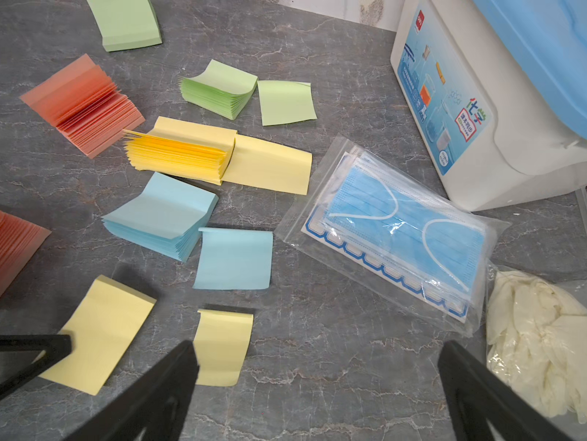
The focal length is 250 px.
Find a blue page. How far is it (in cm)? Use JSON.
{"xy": [232, 260], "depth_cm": 27.5}
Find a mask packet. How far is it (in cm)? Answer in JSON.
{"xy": [396, 236], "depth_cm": 29.3}
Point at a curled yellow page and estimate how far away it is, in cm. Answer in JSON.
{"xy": [223, 346], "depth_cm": 24.2}
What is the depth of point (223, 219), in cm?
29.7
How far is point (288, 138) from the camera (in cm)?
35.6
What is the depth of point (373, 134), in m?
0.373
